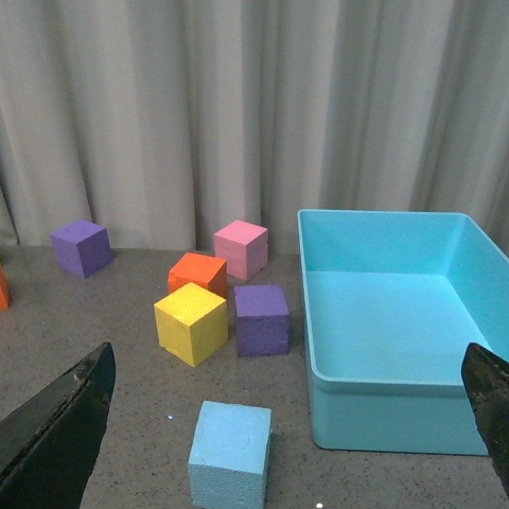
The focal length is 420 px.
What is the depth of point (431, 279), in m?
0.63
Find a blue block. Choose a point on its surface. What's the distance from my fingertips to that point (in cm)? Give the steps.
Where the fingertips would meet: at (278, 354), depth ≈ 10.0 cm
Blue block: at (229, 451), depth ≈ 32.4 cm
Ahead = object depth − fingertip depth = 32.4 − 10.0 = 22.4 cm
Right of the fingertips ≈ -2.0 cm
Down from the fingertips ≈ 12.5 cm
Distance = √(ahead² + right² + down²) = √(22.4² + (-2.0)² + 12.5²) = 25.7 cm
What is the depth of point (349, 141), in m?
0.66
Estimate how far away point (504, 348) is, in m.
0.47
